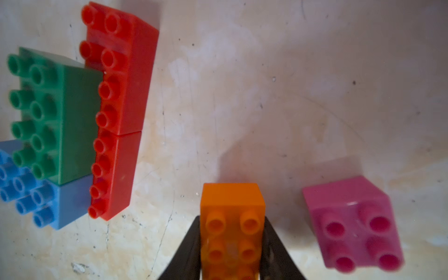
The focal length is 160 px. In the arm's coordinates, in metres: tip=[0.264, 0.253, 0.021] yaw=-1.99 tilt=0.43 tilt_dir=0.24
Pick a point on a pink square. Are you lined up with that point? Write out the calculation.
Pink square: at (351, 218)
Going straight down, the gripper lands at: (226, 227)
Gap right in the image ≈ 0.060 m
Gap up in the image ≈ 0.019 m
Image right, in the arm's axes = (cos(yaw), sin(yaw)) = (cos(-1.99), sin(-1.99)) = (-0.407, -0.913)
Image up, in the arm's axes = (-sin(yaw), cos(yaw)) = (0.913, -0.407)
Move = gap right × image right + gap up × image up = 0.060 × (-0.407, -0.913) + 0.019 × (0.913, -0.407) = (-0.007, -0.063) m
Goal = tip + move = (0.264, 0.253) + (-0.007, -0.063) = (0.257, 0.190) m
Distance to move = √((-0.007)² + (-0.063)²) = 0.063 m
Lined up (within 0.02 m)? 0.063 ≥ 0.02, so no
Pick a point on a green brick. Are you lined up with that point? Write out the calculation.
Green brick: at (55, 116)
Going straight down, the gripper lands at: (226, 227)
Gap right in the image ≈ -0.087 m
Gap up in the image ≈ 0.062 m
Image right, in the arm's axes = (cos(yaw), sin(yaw)) = (cos(-1.99), sin(-1.99)) = (-0.407, -0.913)
Image up, in the arm's axes = (-sin(yaw), cos(yaw)) = (0.913, -0.407)
Move = gap right × image right + gap up × image up = -0.087 × (-0.407, -0.913) + 0.062 × (0.913, -0.407) = (0.092, 0.054) m
Goal = tip + move = (0.264, 0.253) + (0.092, 0.054) = (0.356, 0.307) m
Distance to move = √(0.092² + 0.054²) = 0.107 m
Lined up (within 0.02 m)? 0.107 ≥ 0.02, so no
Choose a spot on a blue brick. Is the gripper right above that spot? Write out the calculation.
Blue brick: at (48, 201)
Going straight down, the gripper lands at: (226, 227)
Gap right in the image ≈ -0.105 m
Gap up in the image ≈ 0.015 m
Image right, in the arm's axes = (cos(yaw), sin(yaw)) = (cos(-1.99), sin(-1.99)) = (-0.407, -0.913)
Image up, in the arm's axes = (-sin(yaw), cos(yaw)) = (0.913, -0.407)
Move = gap right × image right + gap up × image up = -0.105 × (-0.407, -0.913) + 0.015 × (0.913, -0.407) = (0.056, 0.090) m
Goal = tip + move = (0.264, 0.253) + (0.056, 0.090) = (0.320, 0.343) m
Distance to move = √(0.056² + 0.090²) = 0.106 m
Lined up (within 0.02 m)? 0.106 ≥ 0.02, so no
